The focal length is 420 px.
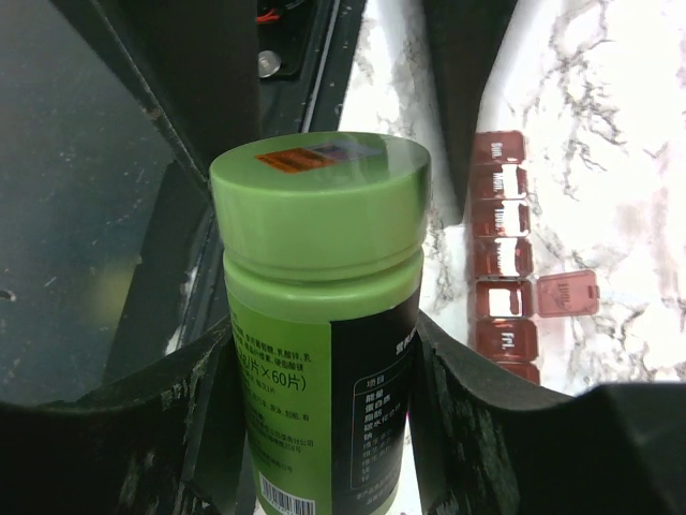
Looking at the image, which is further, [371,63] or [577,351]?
[371,63]

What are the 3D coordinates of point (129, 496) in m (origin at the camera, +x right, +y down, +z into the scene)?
(-0.033, 0.036, 0.063)

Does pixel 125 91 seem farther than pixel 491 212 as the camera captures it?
Yes

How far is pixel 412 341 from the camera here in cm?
10.7

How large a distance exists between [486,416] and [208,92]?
86 mm

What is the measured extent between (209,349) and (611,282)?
29.5cm

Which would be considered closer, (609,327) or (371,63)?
(609,327)

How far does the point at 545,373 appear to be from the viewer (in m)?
0.29

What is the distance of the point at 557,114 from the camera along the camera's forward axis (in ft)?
1.10

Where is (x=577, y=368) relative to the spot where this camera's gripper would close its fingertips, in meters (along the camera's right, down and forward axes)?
(0.165, 0.055, 0.138)

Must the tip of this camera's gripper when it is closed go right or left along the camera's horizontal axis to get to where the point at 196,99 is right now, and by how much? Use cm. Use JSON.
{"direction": "left", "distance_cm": 2.7}

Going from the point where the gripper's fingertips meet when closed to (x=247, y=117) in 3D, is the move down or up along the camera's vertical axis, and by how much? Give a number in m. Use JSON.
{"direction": "up", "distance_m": 0.056}

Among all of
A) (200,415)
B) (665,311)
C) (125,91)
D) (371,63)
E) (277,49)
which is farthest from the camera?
(125,91)

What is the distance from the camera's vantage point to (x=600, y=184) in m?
0.32

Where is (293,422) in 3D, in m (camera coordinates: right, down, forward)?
(-0.012, 0.038, 0.099)

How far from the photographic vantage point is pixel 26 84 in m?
0.47

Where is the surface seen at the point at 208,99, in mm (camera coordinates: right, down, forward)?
(-31, -36, 94)

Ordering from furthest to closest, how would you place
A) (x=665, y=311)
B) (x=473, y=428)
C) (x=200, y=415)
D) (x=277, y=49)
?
1. (x=277, y=49)
2. (x=665, y=311)
3. (x=200, y=415)
4. (x=473, y=428)

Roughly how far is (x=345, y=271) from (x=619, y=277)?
0.949 ft

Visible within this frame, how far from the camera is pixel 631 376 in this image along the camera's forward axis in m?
0.28

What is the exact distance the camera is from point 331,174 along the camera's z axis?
0.08 meters

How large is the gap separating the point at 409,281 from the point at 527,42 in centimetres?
35.7

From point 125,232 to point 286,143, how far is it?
0.34 m

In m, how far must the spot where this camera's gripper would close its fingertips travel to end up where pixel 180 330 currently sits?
0.25

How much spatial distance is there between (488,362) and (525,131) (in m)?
0.30

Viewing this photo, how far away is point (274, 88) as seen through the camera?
1.325 ft

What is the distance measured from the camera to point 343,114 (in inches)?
14.94
